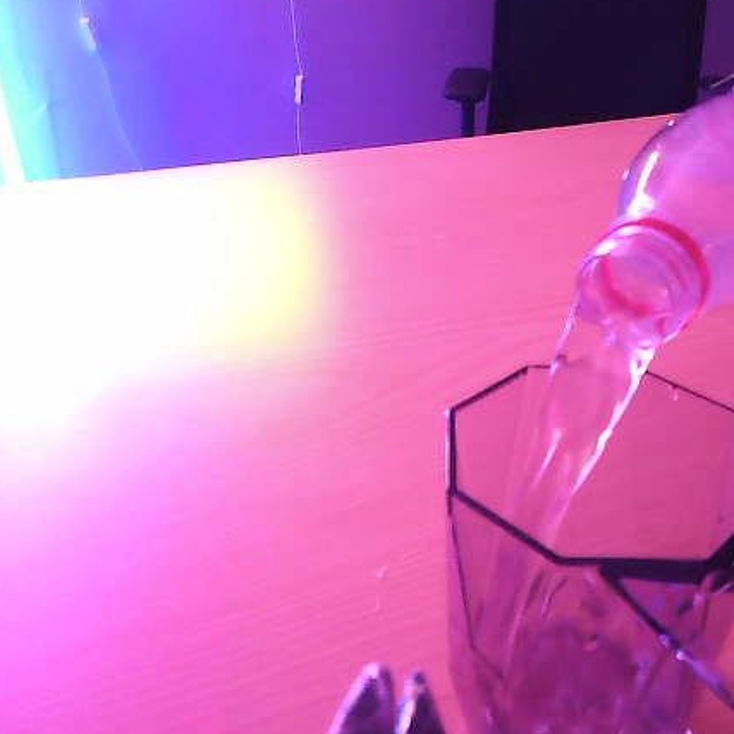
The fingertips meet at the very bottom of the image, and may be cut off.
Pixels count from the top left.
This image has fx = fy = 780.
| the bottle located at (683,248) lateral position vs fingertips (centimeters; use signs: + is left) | -6.1 |
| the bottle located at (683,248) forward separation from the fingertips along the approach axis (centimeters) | 12.7 |
